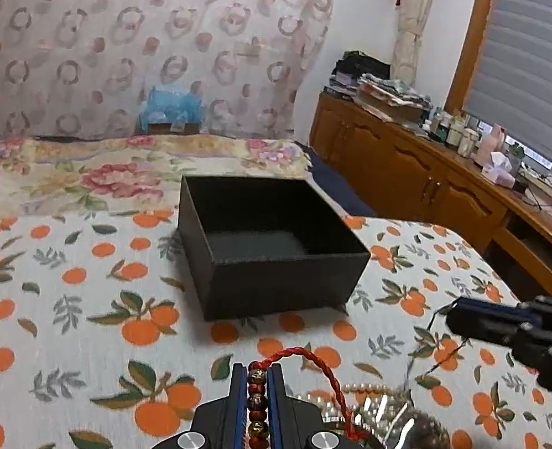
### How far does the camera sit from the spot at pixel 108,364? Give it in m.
0.18 m.

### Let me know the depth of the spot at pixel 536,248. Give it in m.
1.08 m.

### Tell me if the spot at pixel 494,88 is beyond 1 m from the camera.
Yes.

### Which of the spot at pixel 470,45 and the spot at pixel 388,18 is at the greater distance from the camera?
The spot at pixel 388,18.

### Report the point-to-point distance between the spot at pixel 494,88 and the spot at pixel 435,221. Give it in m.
0.97 m.

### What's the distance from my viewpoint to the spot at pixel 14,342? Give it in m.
0.17 m.

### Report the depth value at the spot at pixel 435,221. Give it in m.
1.48 m.

